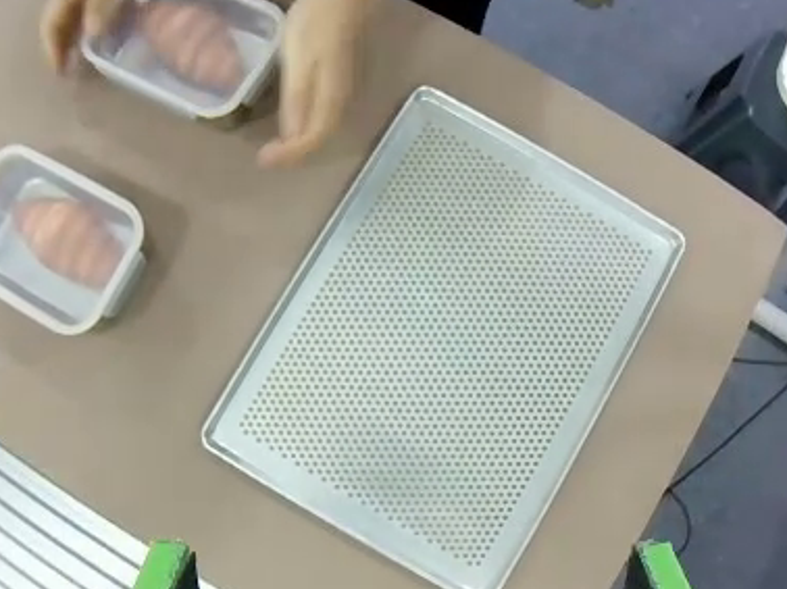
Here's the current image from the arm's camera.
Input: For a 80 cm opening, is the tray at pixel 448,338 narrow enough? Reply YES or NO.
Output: YES.
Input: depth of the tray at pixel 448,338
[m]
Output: Roughly 0.69 m.
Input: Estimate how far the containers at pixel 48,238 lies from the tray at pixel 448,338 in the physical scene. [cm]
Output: Roughly 39 cm.
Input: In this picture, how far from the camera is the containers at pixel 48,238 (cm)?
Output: Roughly 65 cm.
